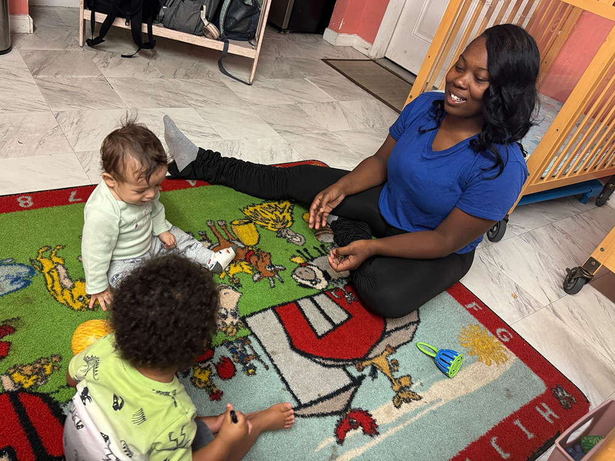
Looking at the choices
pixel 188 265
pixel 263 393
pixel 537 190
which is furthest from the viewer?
pixel 537 190

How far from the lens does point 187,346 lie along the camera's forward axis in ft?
2.59

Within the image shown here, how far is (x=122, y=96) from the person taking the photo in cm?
225

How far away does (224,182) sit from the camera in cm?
185

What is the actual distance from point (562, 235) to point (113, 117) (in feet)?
7.27

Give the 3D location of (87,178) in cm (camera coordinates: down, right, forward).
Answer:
(-18, -78, 168)

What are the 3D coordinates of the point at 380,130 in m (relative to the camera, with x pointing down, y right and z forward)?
(-0.60, 0.43, 2.82)

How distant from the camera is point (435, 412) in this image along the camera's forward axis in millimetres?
1303

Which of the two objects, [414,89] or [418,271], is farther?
[414,89]

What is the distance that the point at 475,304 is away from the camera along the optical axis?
1.72m

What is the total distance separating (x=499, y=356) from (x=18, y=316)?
4.58 ft

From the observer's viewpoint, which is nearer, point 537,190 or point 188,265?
point 188,265

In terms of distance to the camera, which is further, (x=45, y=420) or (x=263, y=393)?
(x=263, y=393)

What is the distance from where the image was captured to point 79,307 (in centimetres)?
124

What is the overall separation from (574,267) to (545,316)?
0.38m

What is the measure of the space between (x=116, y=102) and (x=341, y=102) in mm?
1353

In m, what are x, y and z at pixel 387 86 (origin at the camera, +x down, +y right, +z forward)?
(-1.03, 0.57, 3.41)

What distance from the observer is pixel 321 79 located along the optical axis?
3.18 meters

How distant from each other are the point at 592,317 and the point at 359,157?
1.26 meters

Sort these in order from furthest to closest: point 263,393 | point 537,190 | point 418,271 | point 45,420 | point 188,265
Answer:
point 537,190
point 418,271
point 263,393
point 45,420
point 188,265

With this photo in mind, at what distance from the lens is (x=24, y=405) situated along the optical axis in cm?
101

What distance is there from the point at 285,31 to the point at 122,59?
161cm

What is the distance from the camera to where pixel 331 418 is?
1202mm
